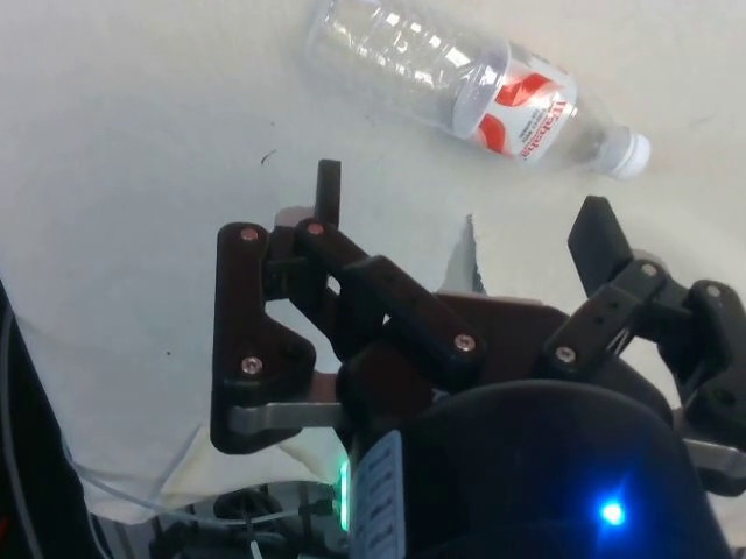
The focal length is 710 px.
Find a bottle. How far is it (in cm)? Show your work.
Location: (467, 75)
Edges: (309, 26), (651, 147)
Size in the image = sqrt((651 - 309)^2 + (147 - 26)^2) = 363 px
Real size ≈ 23.2 cm
Depth = focal length * real size / size in the image = 710 * 23.2 / 363 = 45.4 cm
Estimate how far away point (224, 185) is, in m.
0.517
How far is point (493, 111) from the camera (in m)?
0.418
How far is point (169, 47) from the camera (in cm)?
45.8
